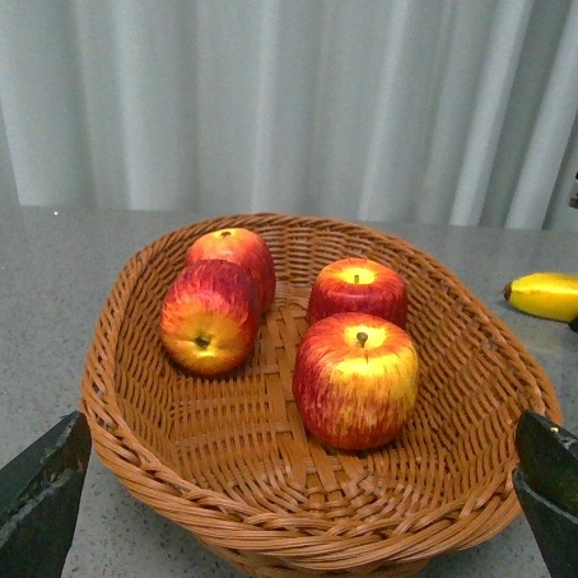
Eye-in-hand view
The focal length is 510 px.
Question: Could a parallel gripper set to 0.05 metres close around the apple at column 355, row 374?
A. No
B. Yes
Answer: A.

